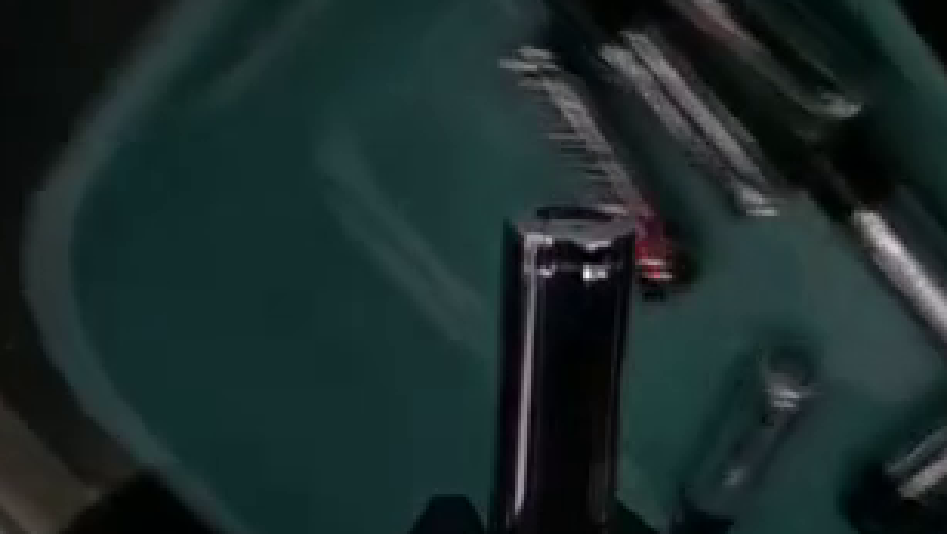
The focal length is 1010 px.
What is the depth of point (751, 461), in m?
0.173
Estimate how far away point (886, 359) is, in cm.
15.4
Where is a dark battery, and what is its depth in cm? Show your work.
Location: (559, 384)
Opposite edges: (493, 467), (616, 473)
Span in the image = √((616 - 493)² + (473 - 467)²) = 123 px
Actual span ≈ 1.0 cm
Distance from the camera = focal length × actual span / span in the image = 1010 × 1.0 / 123 = 8.2 cm
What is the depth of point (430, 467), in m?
0.167
